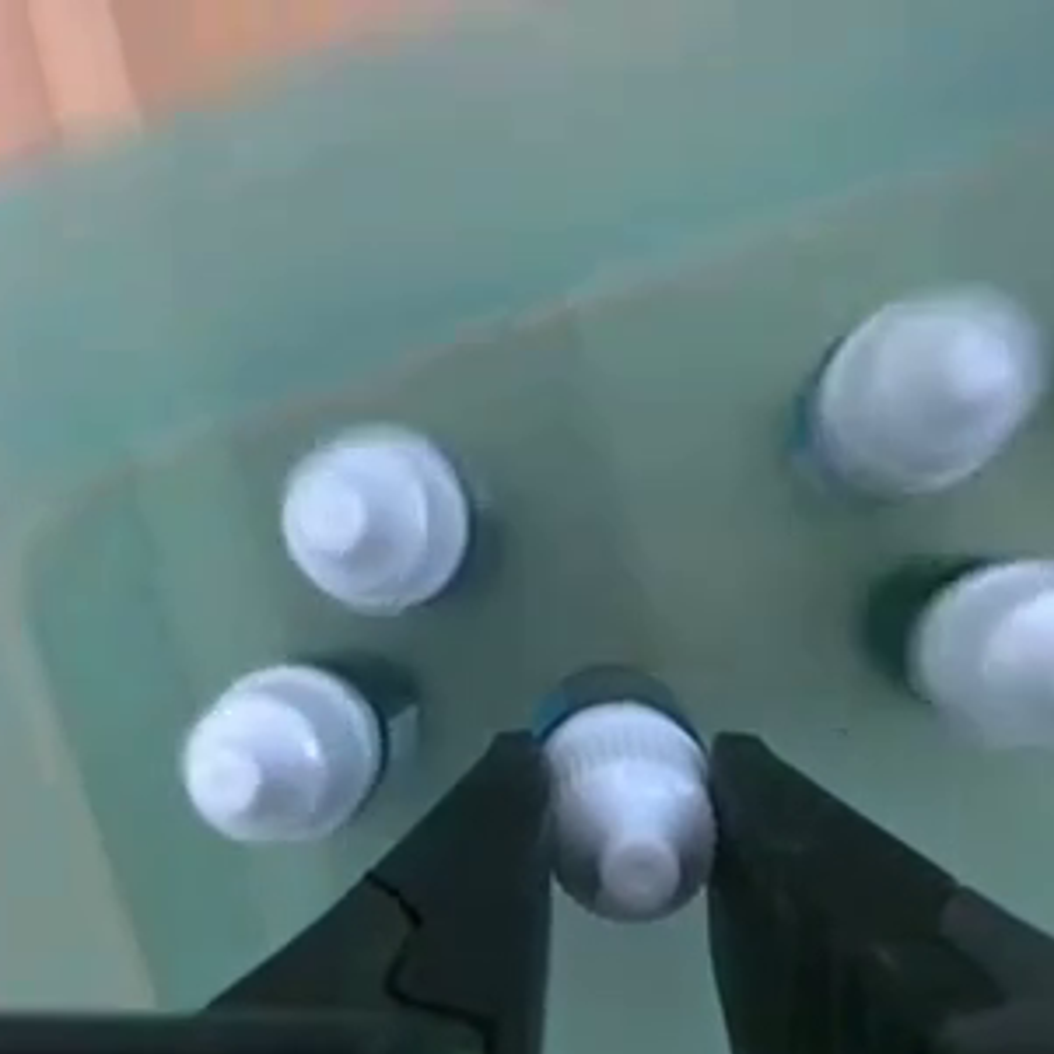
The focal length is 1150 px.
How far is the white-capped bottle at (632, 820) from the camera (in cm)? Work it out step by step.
Real size ≈ 2.0 cm
Endpoints: (619, 701), (644, 920)
Size in the image = √((644 − 619)² + (920 − 701)²) = 220 px
Depth = focal length × real size ÷ size in the image = 1150 × 2.0 ÷ 220 = 10.5 cm
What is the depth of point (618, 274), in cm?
14.1
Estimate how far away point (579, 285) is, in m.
0.14
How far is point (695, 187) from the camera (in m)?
0.14
